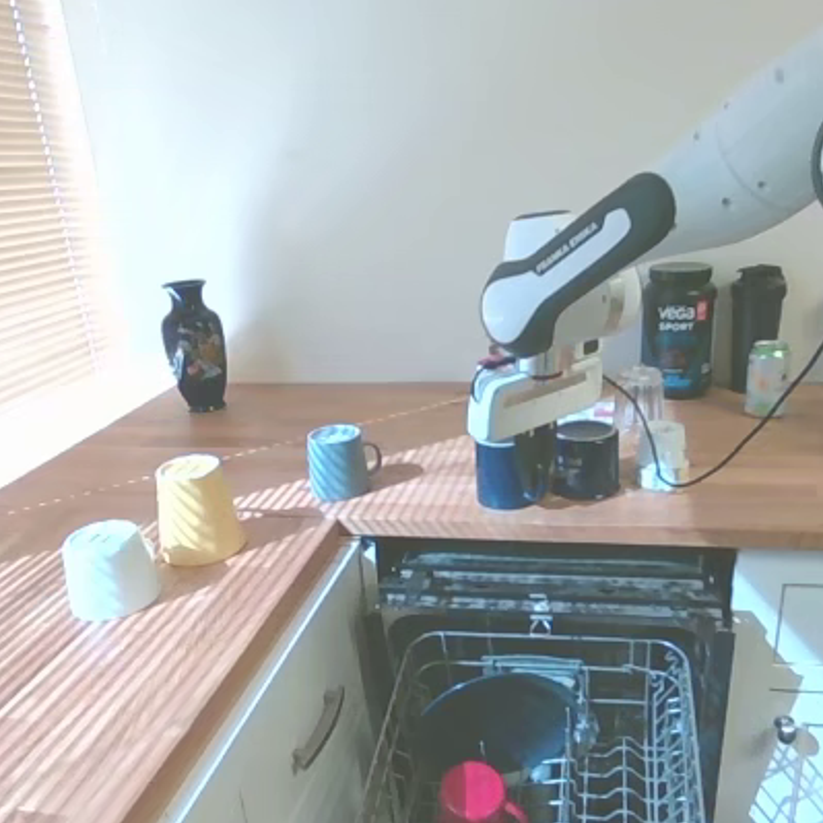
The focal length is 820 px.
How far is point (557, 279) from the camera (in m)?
0.77
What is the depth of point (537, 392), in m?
1.00
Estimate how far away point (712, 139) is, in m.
0.65
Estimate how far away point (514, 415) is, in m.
0.98
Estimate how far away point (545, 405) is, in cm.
100.8
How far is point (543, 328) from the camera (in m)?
0.80
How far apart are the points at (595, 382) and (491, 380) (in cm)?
17.1
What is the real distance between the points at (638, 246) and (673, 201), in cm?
4.5
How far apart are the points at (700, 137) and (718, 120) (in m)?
0.02
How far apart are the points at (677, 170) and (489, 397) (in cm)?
34.6
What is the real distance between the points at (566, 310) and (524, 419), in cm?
22.6
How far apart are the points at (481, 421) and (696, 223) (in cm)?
35.7
